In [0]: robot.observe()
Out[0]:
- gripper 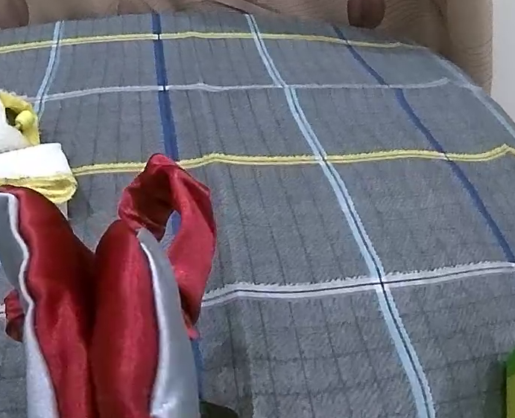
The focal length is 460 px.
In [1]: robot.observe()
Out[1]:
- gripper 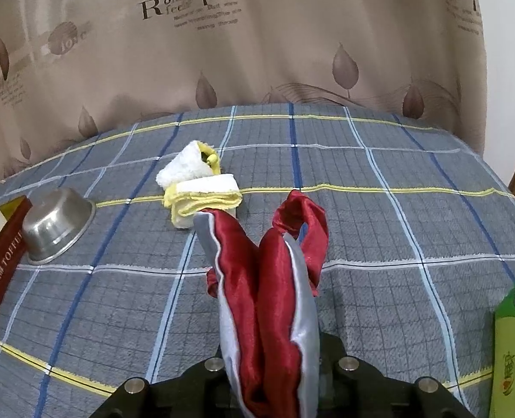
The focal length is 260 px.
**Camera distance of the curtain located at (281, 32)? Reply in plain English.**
The distance between the camera and the curtain located at (281, 32) comes out to 39.7 cm.

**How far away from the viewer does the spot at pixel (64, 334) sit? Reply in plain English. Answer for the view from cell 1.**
The spot at pixel (64, 334) appears at a camera distance of 16.4 cm.

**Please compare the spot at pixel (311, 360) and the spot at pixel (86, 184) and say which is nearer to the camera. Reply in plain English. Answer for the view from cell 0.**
Weighing the spot at pixel (311, 360) against the spot at pixel (86, 184) for camera distance, the nearer is the spot at pixel (311, 360).

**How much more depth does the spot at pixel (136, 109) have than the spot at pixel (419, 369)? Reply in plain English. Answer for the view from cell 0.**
Along the optical axis, the spot at pixel (136, 109) is offset behind the spot at pixel (419, 369) by 14.8 cm.

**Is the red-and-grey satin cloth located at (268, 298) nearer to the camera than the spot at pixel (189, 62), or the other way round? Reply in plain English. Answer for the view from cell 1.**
Depth-wise, of the spot at pixel (189, 62) and the red-and-grey satin cloth located at (268, 298), the nearer is the red-and-grey satin cloth located at (268, 298).

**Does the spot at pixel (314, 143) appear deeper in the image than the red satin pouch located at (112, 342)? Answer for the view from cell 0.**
yes

